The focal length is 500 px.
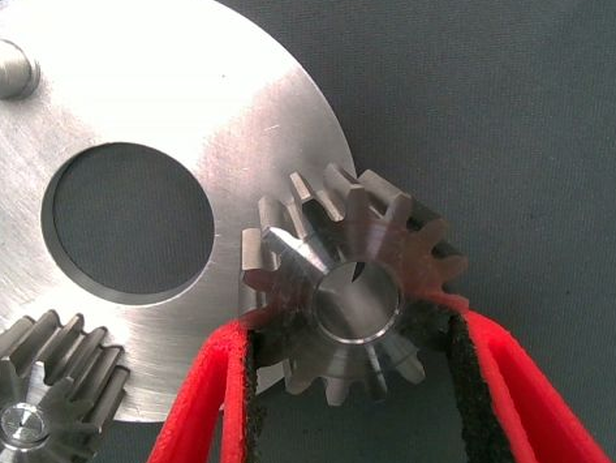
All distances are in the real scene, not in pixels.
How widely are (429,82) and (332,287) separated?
0.076 metres

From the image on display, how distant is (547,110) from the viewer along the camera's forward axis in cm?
14.4

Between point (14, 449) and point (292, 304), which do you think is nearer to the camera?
point (292, 304)

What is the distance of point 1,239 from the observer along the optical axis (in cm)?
14.0

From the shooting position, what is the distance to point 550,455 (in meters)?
0.070

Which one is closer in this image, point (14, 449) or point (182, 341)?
point (14, 449)

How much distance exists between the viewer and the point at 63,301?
0.147 meters

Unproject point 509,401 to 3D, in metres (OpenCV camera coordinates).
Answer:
(0.028, 0.023, 0.070)

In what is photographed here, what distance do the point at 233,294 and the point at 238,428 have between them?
8.2 cm

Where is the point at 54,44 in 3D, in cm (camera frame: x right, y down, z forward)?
(-6.4, -4.7, 12.4)

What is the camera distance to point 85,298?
0.484 feet

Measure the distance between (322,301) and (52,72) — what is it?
93 mm

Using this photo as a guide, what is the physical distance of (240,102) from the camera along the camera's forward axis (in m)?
0.130

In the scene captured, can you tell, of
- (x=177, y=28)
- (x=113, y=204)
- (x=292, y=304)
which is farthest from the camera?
(x=113, y=204)

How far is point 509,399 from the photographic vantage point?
7.1 centimetres

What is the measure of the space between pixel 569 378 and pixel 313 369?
123mm

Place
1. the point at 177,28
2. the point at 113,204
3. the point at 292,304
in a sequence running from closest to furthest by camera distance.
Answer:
the point at 292,304 < the point at 177,28 < the point at 113,204

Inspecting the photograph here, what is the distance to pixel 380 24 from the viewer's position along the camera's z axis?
13.4 centimetres

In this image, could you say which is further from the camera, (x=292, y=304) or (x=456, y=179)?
(x=456, y=179)

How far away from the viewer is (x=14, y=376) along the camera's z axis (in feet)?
0.411

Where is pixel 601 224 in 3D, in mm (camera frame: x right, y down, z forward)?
(92, -2, 156)

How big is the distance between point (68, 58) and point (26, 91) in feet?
0.046

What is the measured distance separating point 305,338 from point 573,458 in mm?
44
